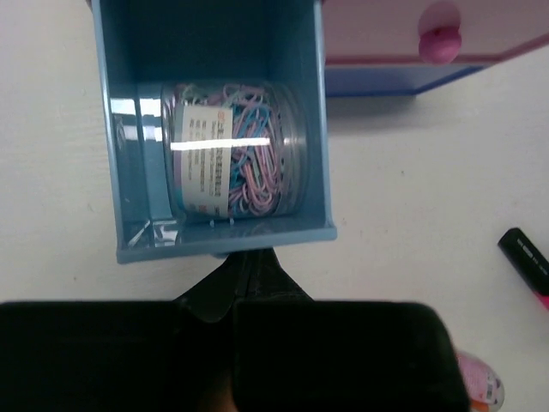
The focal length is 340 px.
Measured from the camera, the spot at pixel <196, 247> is 110 millimetres away.
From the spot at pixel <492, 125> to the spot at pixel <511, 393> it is 271 millimetres.
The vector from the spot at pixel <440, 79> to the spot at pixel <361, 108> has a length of 63 millimetres.
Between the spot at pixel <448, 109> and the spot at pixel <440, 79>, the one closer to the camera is the spot at pixel <440, 79>.
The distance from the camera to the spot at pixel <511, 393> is 342 millimetres.
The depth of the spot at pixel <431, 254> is 310 millimetres.
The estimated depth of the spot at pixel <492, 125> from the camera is 317 millimetres.
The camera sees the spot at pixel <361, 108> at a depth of 286 millimetres.
